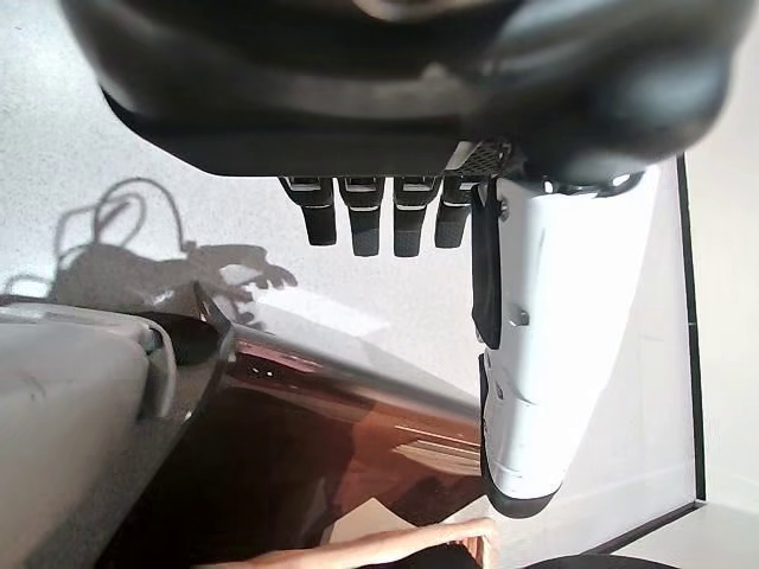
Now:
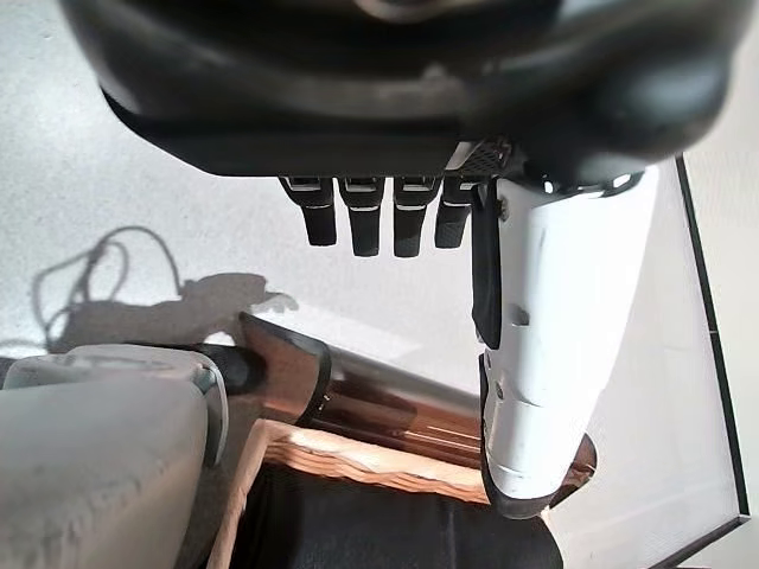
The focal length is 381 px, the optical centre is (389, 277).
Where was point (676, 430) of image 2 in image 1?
[643, 416]
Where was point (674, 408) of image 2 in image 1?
[643, 394]
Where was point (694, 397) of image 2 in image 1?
[665, 385]
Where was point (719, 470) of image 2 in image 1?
[681, 455]
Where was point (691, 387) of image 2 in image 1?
[664, 375]
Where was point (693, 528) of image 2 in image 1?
[649, 508]
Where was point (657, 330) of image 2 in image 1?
[635, 317]
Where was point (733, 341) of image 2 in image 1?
[710, 333]
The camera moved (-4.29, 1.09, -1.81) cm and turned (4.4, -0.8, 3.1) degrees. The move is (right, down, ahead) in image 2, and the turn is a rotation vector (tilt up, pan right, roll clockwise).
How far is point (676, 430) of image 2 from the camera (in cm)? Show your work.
In image 1: (643, 416)
Lens distortion: small
With the camera's turn undone = (643, 416) rotated by (-4.4, 0.8, -3.1) degrees = (667, 437)
Disparity in x = 667 − 676 = -9 px, too small to triangulate
Estimated depth ≈ 120.1 cm
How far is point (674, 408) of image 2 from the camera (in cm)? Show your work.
In image 1: (643, 394)
Lens distortion: small
With the camera's turn undone = (643, 394) rotated by (-4.4, 0.8, -3.1) degrees = (665, 413)
Disparity in x = 665 − 674 = -9 px, too small to triangulate
Estimated depth ≈ 122.0 cm
